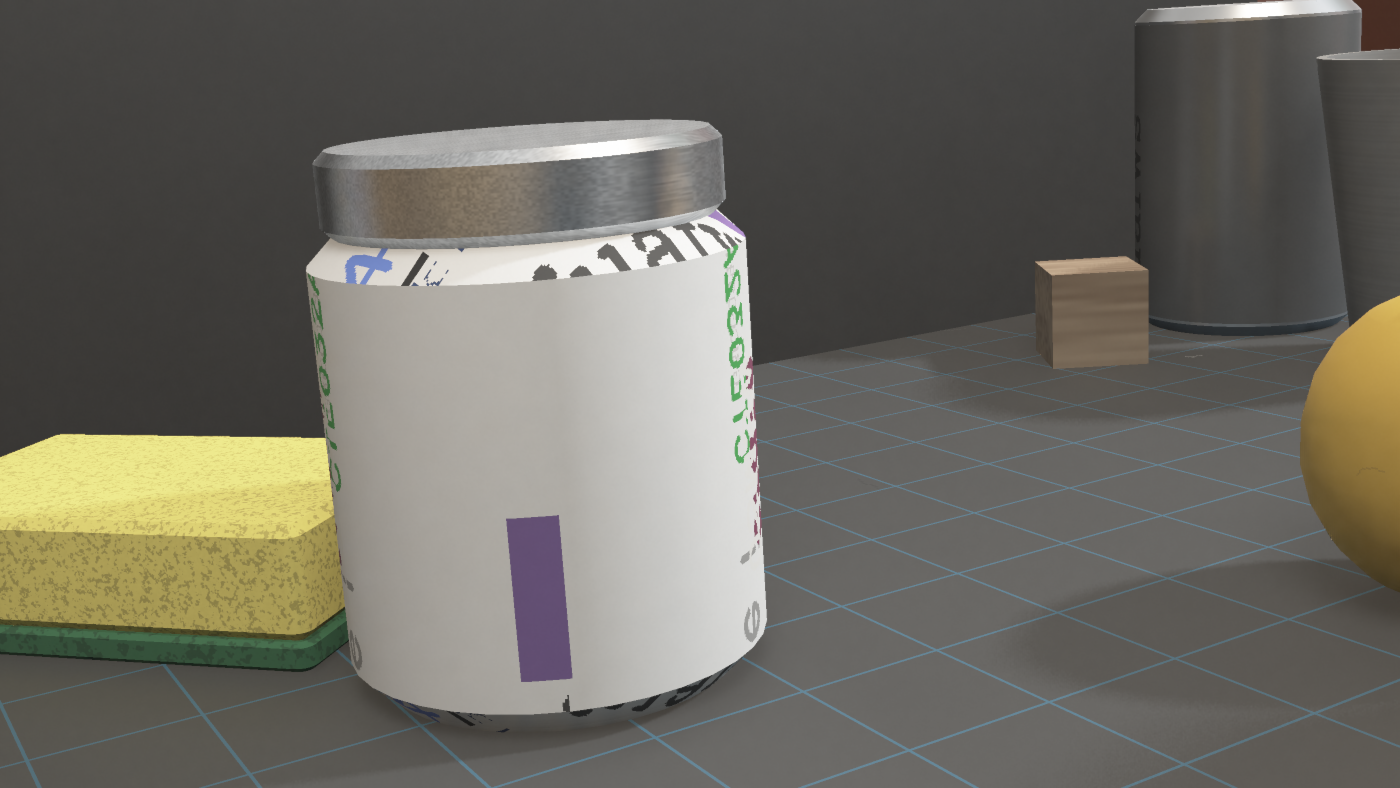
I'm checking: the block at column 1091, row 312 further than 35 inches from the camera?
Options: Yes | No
No
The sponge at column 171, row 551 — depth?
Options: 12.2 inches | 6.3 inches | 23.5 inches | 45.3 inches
12.2 inches
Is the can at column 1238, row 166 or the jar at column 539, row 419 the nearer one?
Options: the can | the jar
the jar
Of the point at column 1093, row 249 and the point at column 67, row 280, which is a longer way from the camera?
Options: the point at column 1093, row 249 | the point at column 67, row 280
the point at column 1093, row 249
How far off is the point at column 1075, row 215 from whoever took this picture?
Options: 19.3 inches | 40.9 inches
40.9 inches
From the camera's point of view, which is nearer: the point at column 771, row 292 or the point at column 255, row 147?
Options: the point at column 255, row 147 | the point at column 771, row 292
the point at column 255, row 147
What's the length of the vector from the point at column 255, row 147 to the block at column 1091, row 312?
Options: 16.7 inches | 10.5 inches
16.7 inches
